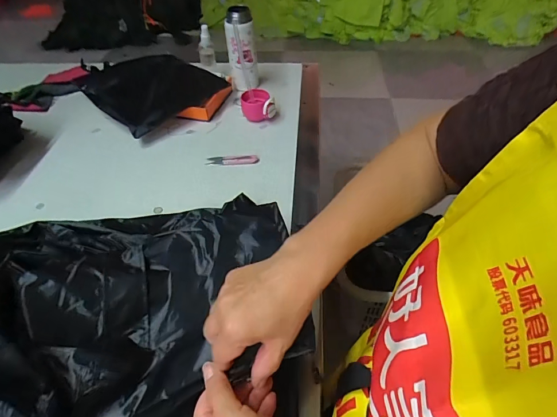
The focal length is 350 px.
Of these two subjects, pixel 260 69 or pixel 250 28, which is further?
pixel 260 69

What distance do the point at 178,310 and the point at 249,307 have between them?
0.206 meters

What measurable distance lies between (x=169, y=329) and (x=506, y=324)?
38.1 centimetres

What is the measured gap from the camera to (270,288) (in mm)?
289

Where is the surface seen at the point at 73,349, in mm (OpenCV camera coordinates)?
(-229, 158, 393)

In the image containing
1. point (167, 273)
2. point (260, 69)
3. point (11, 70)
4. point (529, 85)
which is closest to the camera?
point (529, 85)

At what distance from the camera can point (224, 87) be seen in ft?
2.795

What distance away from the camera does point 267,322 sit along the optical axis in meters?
0.282

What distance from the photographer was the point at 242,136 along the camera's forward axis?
76.0 cm

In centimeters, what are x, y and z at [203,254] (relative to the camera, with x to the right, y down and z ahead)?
(-10.0, 6.1, 46.8)

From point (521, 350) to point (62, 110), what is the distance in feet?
3.175

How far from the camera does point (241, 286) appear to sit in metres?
0.300

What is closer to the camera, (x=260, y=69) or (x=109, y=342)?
(x=109, y=342)

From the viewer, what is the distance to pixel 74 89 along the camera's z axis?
847mm

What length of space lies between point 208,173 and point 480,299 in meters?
0.564

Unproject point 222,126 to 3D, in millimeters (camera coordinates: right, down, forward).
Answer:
(-126, -182, 784)

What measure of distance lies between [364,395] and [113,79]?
0.937m

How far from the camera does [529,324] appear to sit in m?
0.171

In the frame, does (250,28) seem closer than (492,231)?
No

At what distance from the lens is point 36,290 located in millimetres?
422

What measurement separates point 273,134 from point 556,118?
59.8cm

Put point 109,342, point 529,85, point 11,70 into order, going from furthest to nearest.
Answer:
point 11,70 > point 109,342 > point 529,85

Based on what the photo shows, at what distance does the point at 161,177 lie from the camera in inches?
26.64
